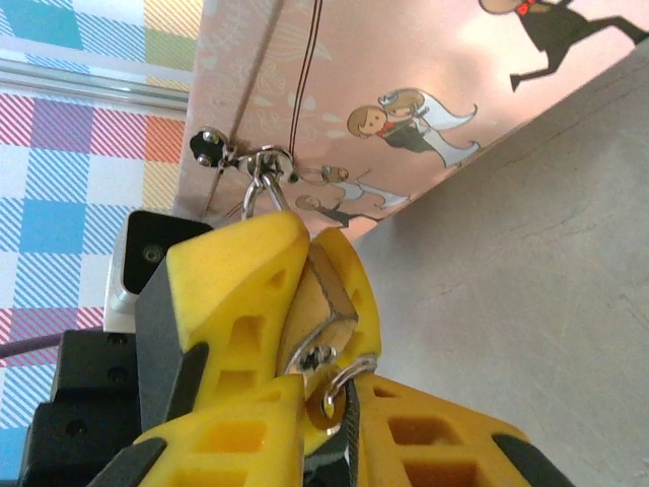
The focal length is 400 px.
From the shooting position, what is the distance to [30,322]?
2.009 ft

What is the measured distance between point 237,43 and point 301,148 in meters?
0.04

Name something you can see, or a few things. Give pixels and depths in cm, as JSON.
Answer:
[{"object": "grey key", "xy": [331, 394], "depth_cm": 10.5}, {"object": "brass padlock", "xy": [327, 289], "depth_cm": 9.4}]

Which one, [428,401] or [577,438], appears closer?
[428,401]

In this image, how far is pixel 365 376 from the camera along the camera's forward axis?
8.6cm

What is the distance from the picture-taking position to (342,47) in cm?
9.6

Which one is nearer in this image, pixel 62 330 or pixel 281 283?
pixel 281 283

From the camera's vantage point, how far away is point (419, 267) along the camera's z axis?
0.22 metres

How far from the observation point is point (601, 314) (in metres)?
0.13

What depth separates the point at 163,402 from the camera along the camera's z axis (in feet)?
0.29

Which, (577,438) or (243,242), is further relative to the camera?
(577,438)

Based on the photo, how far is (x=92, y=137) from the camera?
2.267 feet

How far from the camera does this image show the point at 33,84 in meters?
0.65

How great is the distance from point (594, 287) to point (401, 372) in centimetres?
12.4

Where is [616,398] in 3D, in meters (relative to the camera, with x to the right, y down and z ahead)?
(0.092, 0.047, 0.122)

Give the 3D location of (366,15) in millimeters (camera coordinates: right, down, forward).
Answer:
(10, -51, 88)

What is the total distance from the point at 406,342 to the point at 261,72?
0.17m

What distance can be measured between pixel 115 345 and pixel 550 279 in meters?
0.16
